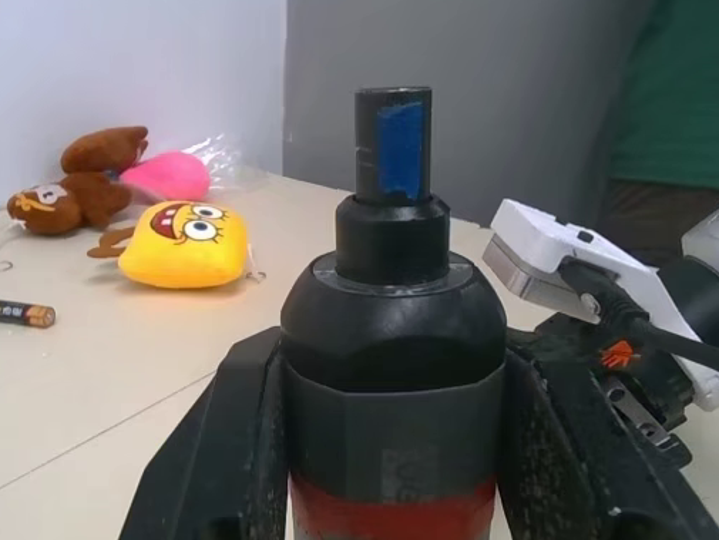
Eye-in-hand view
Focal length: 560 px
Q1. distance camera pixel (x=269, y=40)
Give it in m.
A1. Approx. 0.823 m

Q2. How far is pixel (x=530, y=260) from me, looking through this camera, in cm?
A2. Approx. 19.4 cm

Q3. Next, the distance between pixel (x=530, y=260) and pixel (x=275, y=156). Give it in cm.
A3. Approx. 74.4 cm

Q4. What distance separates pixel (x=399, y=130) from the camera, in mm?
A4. Approx. 73 mm

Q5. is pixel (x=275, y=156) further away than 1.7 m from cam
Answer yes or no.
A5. No

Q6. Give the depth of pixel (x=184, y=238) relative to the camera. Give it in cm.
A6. Approx. 39.7 cm

